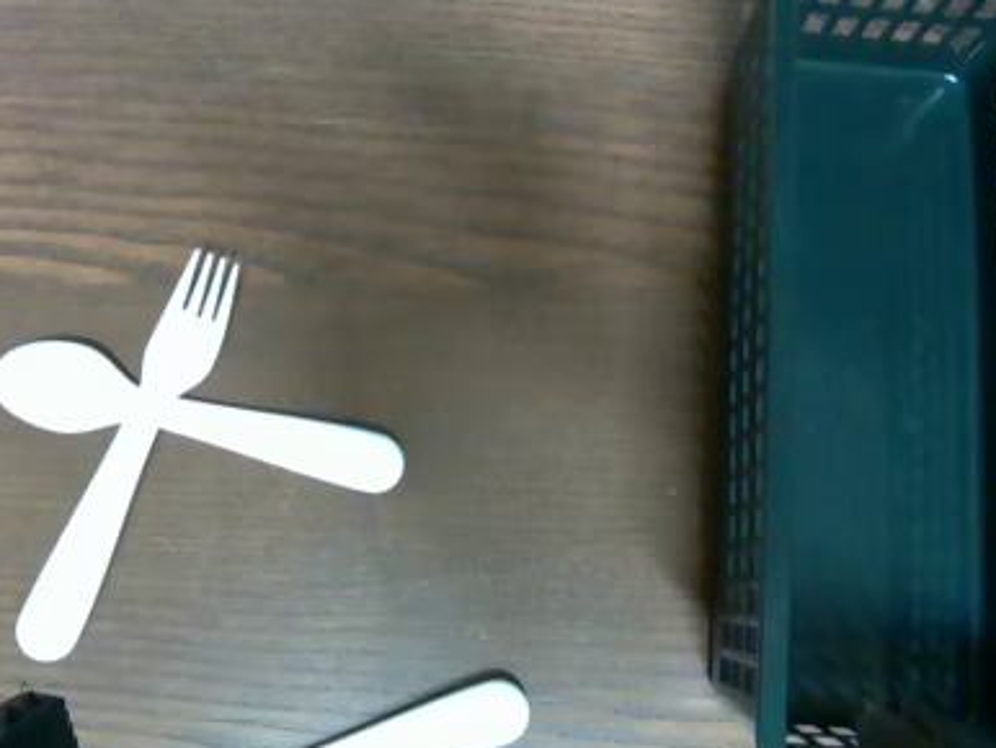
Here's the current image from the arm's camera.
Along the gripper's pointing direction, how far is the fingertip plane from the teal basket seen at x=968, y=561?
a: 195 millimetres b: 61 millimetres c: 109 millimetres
a
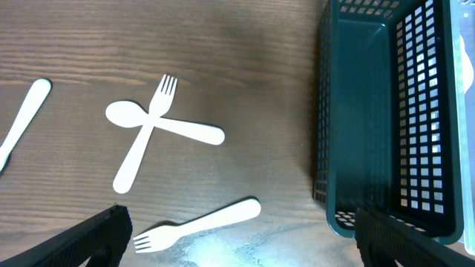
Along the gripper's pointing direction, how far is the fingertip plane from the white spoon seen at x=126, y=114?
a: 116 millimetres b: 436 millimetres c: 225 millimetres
c
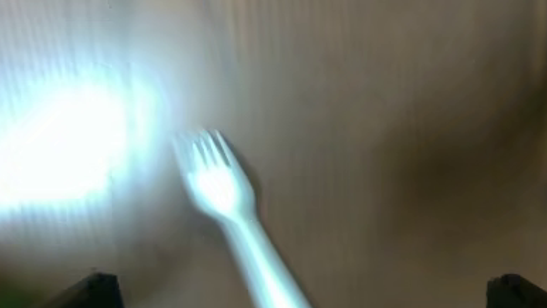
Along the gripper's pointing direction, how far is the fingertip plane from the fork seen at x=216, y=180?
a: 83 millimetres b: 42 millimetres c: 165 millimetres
c
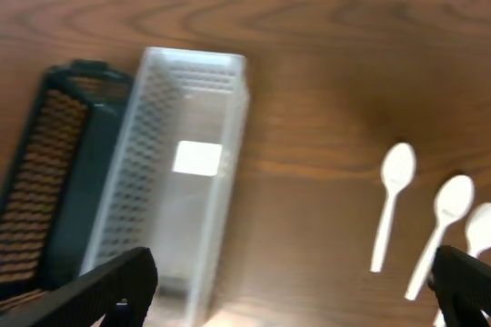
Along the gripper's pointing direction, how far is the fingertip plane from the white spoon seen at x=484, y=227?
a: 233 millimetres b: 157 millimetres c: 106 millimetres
a
